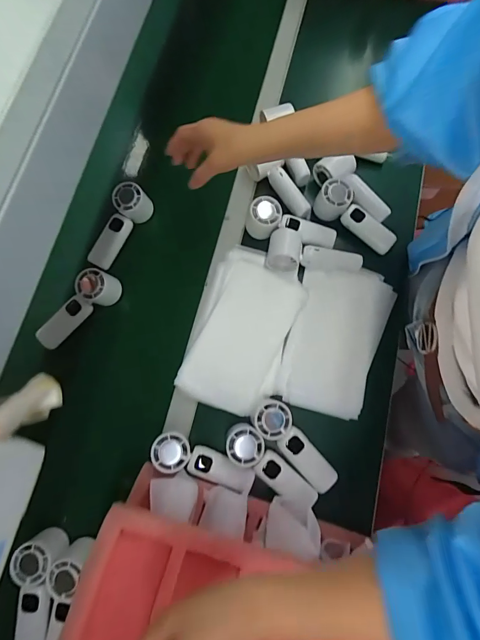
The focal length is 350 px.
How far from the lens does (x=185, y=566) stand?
1.305 ft

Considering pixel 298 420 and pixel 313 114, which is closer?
pixel 313 114

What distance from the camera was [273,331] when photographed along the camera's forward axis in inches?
22.93

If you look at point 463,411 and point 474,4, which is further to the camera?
point 463,411

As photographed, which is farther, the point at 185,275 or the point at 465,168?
the point at 185,275

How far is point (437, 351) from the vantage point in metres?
0.406

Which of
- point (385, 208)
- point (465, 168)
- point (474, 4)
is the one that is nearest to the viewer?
point (474, 4)

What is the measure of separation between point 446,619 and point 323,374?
34.5 cm

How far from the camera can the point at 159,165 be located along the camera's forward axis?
0.608 meters

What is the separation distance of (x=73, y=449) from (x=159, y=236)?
14.95 inches

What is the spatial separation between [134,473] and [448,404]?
0.455 m

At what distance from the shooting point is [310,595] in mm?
291

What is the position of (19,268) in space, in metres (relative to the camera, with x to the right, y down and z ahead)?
(-0.118, -0.027, 0.186)

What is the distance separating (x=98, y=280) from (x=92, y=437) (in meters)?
0.246

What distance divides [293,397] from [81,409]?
333 millimetres

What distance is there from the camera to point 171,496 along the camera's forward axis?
0.464 m

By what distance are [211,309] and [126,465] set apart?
11.00 inches

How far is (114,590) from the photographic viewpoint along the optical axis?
15.87 inches

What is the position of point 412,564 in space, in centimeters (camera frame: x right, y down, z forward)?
(13.4, 19.0, 27.1)

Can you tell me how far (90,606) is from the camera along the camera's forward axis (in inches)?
16.20

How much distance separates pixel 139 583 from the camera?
1.302 feet

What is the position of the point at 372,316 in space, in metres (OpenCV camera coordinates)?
(0.221, -0.006, 0.584)

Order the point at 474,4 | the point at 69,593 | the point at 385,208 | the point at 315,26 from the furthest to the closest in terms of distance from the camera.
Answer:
the point at 315,26 > the point at 385,208 > the point at 69,593 > the point at 474,4
